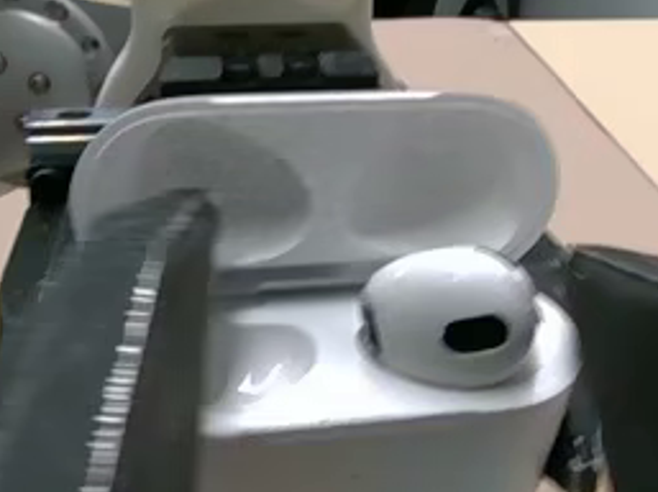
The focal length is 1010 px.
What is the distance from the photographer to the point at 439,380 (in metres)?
0.11

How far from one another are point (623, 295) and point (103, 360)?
1.75 inches

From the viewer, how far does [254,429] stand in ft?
0.34

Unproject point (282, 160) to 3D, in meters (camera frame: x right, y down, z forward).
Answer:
(-0.006, -0.011, 0.131)

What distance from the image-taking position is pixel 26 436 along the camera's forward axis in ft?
0.20

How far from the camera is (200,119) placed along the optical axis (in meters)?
0.13

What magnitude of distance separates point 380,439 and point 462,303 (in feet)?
0.05

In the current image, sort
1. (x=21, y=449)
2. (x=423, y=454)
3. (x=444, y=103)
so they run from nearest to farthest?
1. (x=21, y=449)
2. (x=423, y=454)
3. (x=444, y=103)

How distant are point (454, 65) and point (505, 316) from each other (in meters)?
0.56

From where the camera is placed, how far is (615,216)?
51.3 cm

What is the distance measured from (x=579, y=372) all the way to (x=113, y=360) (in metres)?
0.06

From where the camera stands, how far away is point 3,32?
0.794ft

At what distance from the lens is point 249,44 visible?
0.570 ft

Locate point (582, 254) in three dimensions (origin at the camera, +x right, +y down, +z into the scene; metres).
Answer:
(0.025, 0.001, 0.099)

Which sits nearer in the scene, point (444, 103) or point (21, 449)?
point (21, 449)

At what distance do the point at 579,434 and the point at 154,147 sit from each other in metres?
0.06

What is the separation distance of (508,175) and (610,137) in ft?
1.53

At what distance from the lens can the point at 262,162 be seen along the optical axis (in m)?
0.13

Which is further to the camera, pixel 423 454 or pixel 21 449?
pixel 423 454

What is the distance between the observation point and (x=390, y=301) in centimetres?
10.6

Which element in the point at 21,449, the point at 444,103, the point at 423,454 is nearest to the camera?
the point at 21,449

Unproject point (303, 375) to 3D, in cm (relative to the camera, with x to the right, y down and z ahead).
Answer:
(-0.3, 1.4, 10.9)
